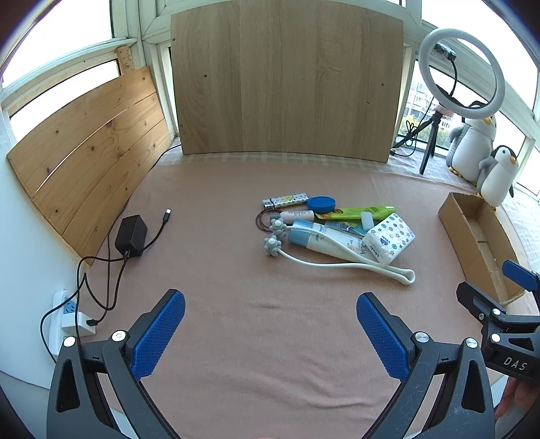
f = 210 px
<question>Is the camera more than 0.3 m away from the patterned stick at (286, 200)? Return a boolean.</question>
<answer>true</answer>
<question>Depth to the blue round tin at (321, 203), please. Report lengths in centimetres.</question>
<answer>34.7 cm</answer>
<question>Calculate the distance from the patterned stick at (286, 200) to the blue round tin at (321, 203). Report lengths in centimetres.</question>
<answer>6.2 cm</answer>
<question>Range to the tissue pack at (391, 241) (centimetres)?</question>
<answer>25.4 cm</answer>
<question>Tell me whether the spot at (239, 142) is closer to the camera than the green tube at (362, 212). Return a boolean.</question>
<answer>false</answer>
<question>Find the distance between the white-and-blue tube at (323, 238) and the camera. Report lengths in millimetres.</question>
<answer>293 mm</answer>
